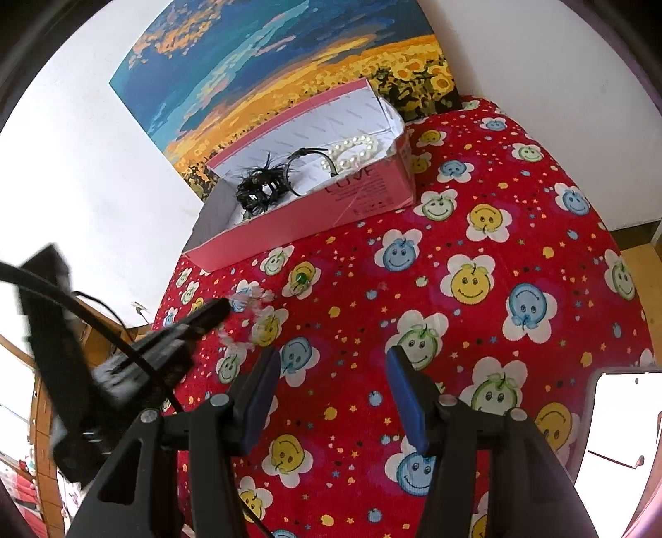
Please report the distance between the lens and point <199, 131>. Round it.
33 centimeters
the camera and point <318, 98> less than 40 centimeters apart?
yes
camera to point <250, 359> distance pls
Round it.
20 centimeters
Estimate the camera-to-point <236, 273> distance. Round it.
28 centimeters
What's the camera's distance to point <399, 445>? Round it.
11 centimeters
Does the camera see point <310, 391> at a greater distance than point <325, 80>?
no
